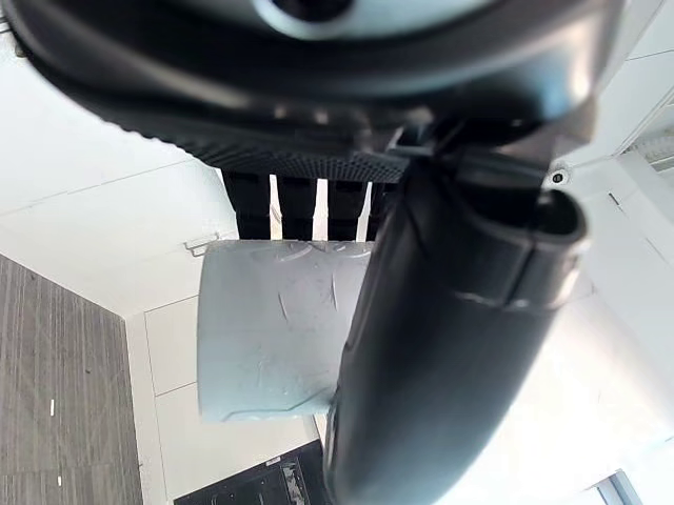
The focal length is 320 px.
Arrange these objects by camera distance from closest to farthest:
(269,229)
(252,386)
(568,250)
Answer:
(568,250)
(252,386)
(269,229)

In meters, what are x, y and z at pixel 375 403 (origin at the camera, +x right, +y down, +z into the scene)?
(0.005, 0.028, 0.063)

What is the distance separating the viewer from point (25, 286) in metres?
1.043

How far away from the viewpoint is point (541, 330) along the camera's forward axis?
0.169ft

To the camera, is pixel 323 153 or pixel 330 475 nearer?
pixel 323 153

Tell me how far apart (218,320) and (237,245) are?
2.4 centimetres

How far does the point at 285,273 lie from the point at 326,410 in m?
0.044

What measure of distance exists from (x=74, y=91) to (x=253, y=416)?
0.282ft

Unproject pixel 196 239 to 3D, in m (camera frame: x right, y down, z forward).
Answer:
(-0.611, -0.097, 1.275)

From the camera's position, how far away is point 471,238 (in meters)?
0.046

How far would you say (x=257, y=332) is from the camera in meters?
0.096

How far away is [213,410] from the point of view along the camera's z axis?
91mm

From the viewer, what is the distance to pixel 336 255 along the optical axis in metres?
0.106

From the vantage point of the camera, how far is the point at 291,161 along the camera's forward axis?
7.9 cm

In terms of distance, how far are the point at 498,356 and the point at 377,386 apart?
0.023 m

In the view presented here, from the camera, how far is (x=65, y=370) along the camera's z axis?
108.0cm

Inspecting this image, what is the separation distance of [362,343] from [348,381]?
11 mm

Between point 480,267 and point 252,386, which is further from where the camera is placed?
point 252,386

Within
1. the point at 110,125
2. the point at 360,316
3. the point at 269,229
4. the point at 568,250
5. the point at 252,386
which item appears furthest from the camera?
the point at 110,125

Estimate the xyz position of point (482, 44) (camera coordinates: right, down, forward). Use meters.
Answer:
(0.017, -0.029, 0.042)

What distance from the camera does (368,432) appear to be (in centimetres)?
6.7

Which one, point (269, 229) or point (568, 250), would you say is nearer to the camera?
point (568, 250)

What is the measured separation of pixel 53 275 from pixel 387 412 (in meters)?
1.537
